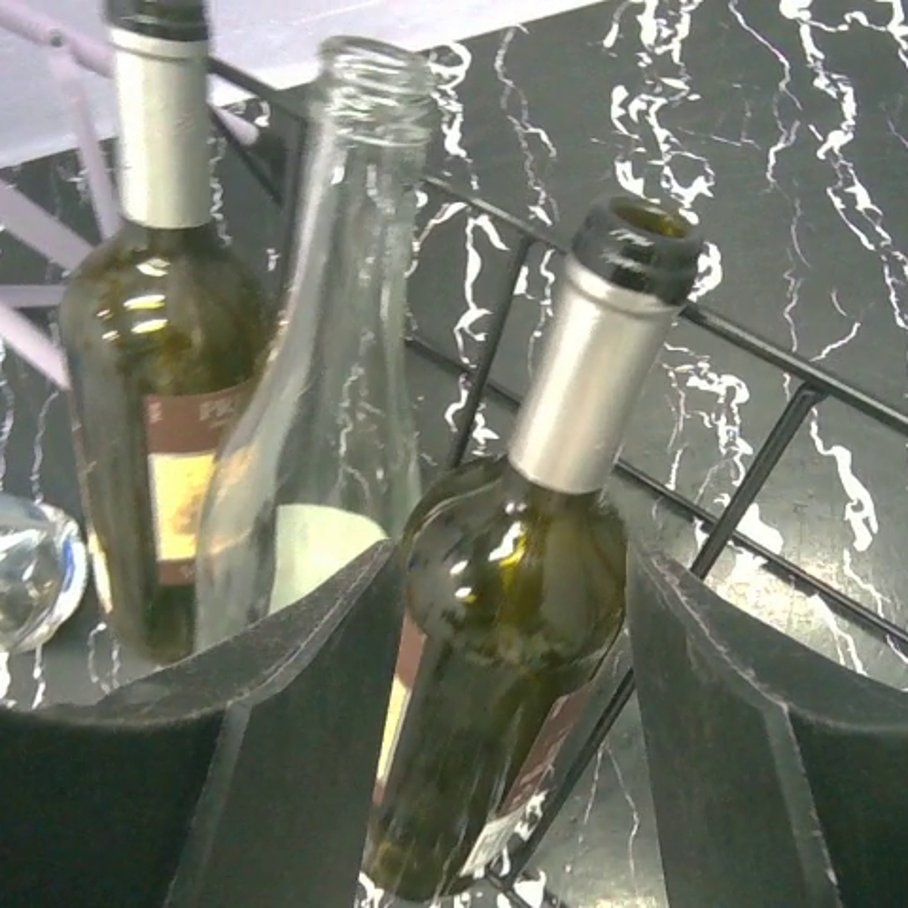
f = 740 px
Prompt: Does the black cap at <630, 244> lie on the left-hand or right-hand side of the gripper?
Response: Right.

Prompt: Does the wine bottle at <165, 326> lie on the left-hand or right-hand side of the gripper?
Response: Left.

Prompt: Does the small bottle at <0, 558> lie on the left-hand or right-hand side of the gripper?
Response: Left.

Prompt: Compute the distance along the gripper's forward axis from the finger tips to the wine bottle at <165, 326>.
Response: About 11.8 centimetres.

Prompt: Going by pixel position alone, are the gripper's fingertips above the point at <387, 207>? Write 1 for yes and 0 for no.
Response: 0.

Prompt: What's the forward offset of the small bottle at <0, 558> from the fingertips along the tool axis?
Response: About 12.1 centimetres.

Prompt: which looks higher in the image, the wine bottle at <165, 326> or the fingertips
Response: The wine bottle at <165, 326>.

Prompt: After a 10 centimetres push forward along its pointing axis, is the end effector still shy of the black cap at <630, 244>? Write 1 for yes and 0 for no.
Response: 0

